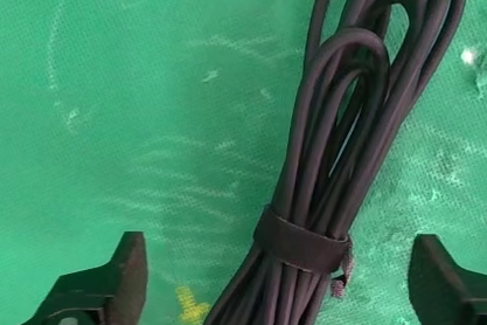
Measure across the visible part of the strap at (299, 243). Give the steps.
Physical span ~ 2.9 cm
Endpoints: (257, 225), (345, 264)
Apparent span = sqrt((345 - 257)**2 + (264 - 225)**2) = 96 px
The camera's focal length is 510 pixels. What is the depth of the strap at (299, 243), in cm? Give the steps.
Distance from the camera = focal length * physical span / apparent span = 510 * 2.9 / 96 = 15.4 cm
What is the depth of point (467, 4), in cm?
16.0
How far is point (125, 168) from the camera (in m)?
0.172
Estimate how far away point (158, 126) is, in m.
0.169
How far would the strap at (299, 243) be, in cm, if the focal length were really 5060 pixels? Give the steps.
Distance from the camera = focal length * physical span / apparent span = 5060 * 2.9 / 96 = 152.9 cm
